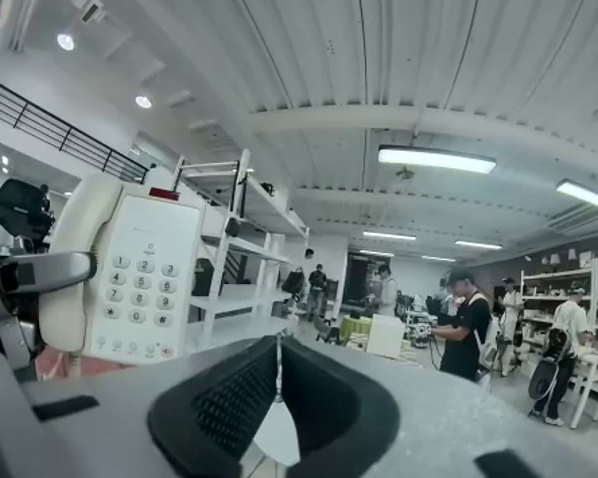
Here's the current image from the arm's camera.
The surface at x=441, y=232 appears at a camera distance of 4.807 metres.
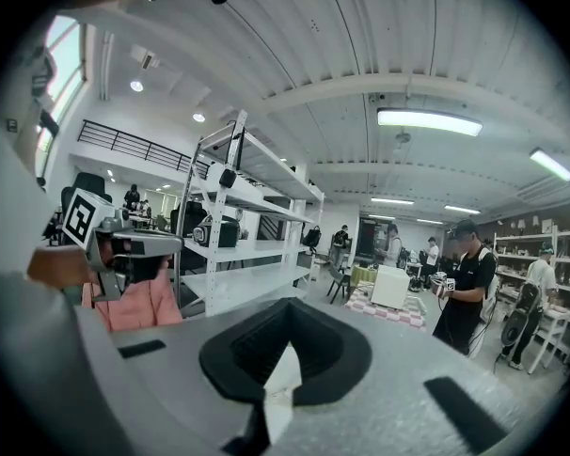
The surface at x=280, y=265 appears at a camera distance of 2.483 metres.
